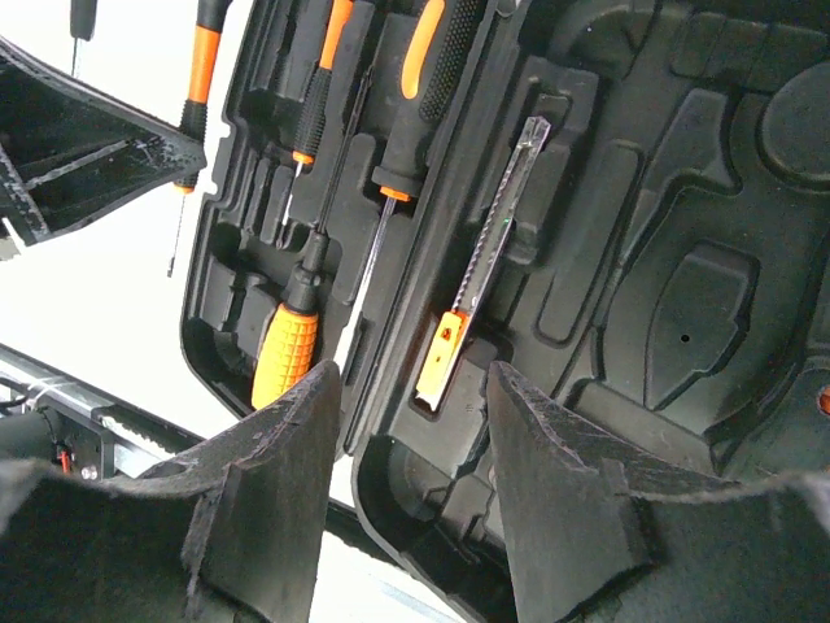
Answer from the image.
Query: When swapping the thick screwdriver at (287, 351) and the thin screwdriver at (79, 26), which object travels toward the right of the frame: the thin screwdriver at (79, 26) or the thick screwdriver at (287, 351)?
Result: the thin screwdriver
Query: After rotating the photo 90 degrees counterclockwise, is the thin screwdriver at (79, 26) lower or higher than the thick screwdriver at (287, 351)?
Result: lower
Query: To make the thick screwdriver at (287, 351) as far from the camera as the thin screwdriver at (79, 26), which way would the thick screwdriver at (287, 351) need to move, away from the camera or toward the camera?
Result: away from the camera
